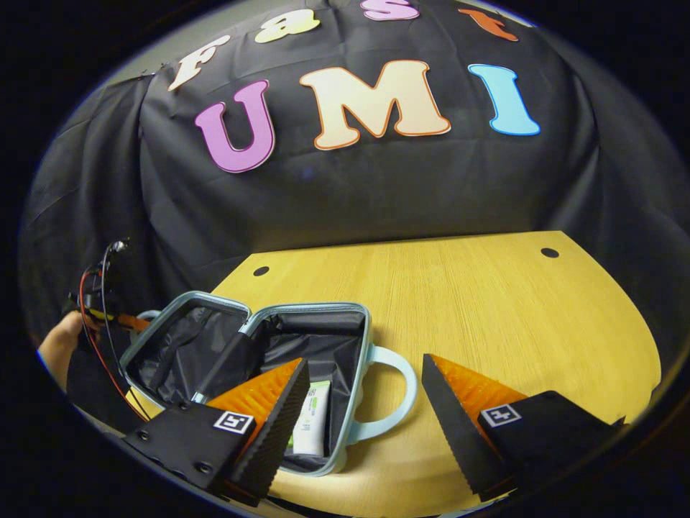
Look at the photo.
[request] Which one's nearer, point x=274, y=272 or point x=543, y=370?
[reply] Point x=543, y=370
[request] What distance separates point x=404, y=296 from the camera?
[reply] 46.7 centimeters
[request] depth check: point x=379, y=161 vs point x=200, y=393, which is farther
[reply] Point x=379, y=161
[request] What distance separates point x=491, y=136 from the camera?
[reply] 45.0 centimeters
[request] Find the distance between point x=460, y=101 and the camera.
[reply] 42.3 centimeters
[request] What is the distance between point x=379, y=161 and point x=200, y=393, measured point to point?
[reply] 67.3 centimeters
